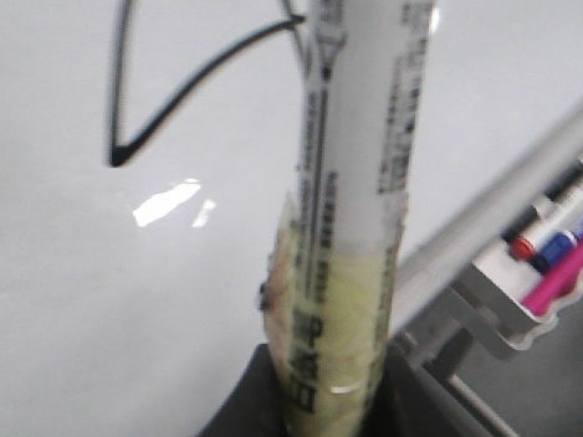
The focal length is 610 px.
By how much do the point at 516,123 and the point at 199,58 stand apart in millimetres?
145

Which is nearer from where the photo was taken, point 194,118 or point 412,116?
point 412,116

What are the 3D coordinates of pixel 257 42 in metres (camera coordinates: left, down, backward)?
(0.011, -0.057, -0.200)

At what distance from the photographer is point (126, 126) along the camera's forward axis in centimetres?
17.9

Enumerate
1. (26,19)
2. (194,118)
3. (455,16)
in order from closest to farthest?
(26,19), (194,118), (455,16)

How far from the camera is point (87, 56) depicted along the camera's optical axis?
17.3 centimetres

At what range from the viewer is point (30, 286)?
166 mm

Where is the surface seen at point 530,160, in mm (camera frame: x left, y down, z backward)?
(-105, -26, -265)

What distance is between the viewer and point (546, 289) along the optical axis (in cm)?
41.8

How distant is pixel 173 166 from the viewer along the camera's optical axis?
0.185 metres

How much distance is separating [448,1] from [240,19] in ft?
0.310

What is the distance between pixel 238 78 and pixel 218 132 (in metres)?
0.019

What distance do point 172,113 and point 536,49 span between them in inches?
6.86

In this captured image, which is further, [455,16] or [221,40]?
[455,16]

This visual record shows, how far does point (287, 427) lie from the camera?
0.300 ft

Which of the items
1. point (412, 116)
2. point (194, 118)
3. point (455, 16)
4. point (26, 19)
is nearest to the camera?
point (412, 116)

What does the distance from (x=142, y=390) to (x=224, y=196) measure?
62 millimetres

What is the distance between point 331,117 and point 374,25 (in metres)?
0.013

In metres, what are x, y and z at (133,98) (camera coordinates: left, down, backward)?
(0.045, -0.034, -0.180)

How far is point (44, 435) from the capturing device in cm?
16.7

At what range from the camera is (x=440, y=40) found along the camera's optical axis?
9.50 inches

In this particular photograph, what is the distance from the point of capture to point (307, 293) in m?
0.091

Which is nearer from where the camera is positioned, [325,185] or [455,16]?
[325,185]
